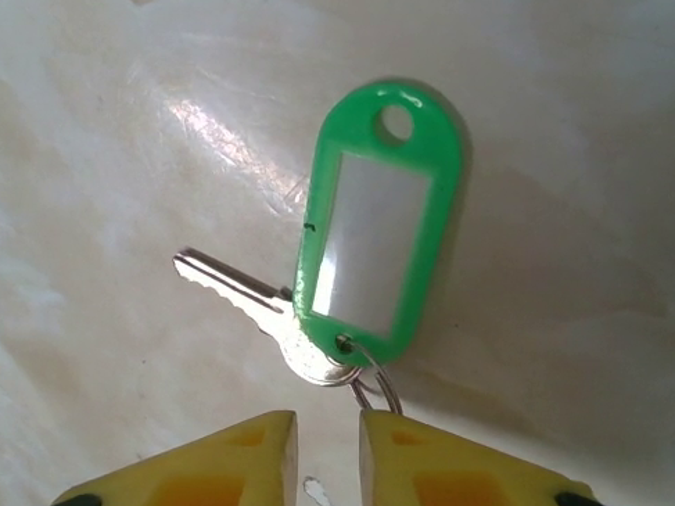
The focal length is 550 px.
How far into the scene is the green tag located at column 374, row 225, counting from the camera? Use a full sentence.

The z-distance from the camera to the green tag located at column 374, row 225 is 8.9 centimeters.

Give the depth of the key located at column 236, row 287 relative to the camera. Use a full sentence.

The key located at column 236, row 287 lies at roughly 10.5 centimeters from the camera.

Give me the direct distance from the green tag located at column 374, row 225 to the key located at column 236, row 287. Use a full sentence.

Measured in 3D, the distance from the green tag located at column 374, row 225 to the key located at column 236, row 287 is 3.2 centimeters.

Can you tell how far the point at column 322, row 197 is from the camera? Use a full sentence.

The point at column 322, row 197 lies at roughly 8.9 centimeters from the camera.

What's the distance from my viewpoint to the point at column 469, row 320? Use a full sentence.

The depth at the point at column 469, row 320 is 9.0 centimeters.

Are the camera and the point at column 61, row 340 less than 7 centimeters apart?

No

